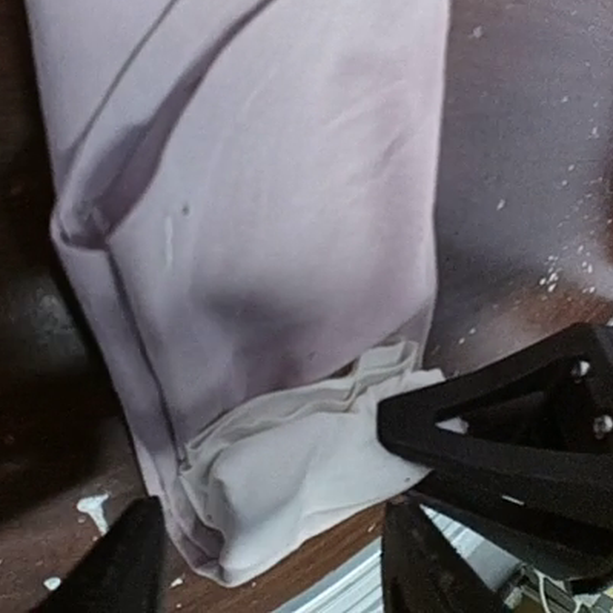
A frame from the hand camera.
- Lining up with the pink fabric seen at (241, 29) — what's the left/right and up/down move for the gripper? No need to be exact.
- Approximately 1 centimeter left and 9 centimeters up.
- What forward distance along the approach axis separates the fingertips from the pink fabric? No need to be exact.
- Around 3 centimeters to go.
